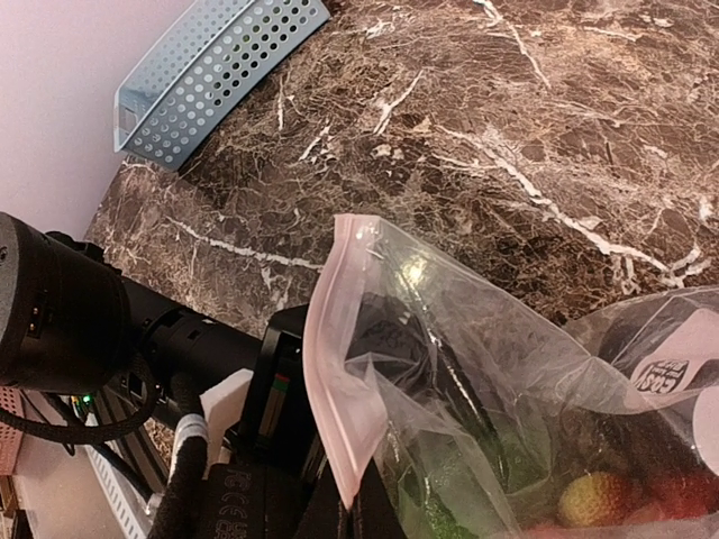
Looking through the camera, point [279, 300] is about 283mm away.
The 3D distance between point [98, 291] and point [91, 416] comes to 387mm.
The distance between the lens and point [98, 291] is 119mm.
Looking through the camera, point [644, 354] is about 151mm away.
